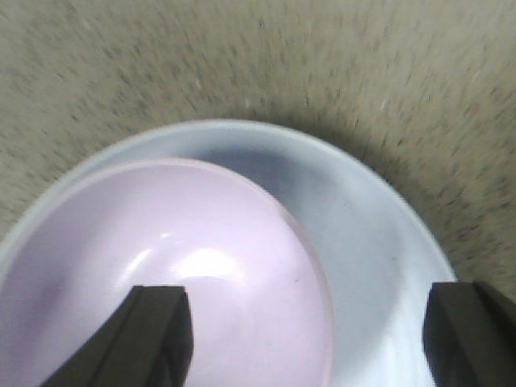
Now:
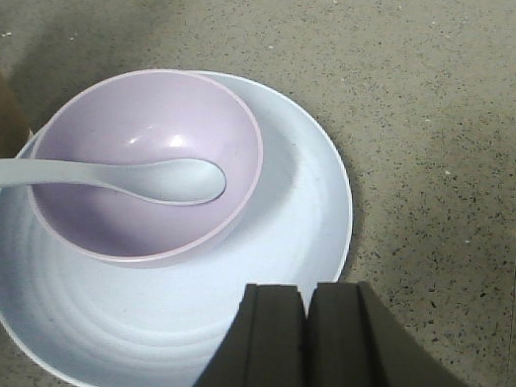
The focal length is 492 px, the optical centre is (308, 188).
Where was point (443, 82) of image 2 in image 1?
out of view
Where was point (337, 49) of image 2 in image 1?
[482, 84]
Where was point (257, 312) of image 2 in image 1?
on the gripper
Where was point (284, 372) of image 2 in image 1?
on the gripper
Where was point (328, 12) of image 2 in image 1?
[475, 8]
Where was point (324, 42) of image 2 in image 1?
[462, 67]
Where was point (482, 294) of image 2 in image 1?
out of view
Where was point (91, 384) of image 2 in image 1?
out of view
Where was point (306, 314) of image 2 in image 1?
on the gripper
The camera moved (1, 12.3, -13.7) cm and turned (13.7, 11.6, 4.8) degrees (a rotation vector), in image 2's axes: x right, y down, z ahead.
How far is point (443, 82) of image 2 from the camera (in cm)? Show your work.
In image 1: out of view, so can't triangulate
Depth by eye ≈ 40.3 cm
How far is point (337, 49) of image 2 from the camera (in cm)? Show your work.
In image 1: (482, 84)
Lens distortion: small
With the camera's turn undone = (482, 84) rotated by (-13.7, -11.6, -4.8) degrees = (369, 196)
Parallax in y = 196 − 49 = 147 px
Pixels from centre = 196 − 188 = 8 px
Depth = (focal length × move down − pixels from centre × move ahead) / parallax = (492 × 12.3 − 8 × (-13.7)) / 147 = (6051.6 − (-109.6)) / 147 = 6161.2 / 147 = 41.9 cm
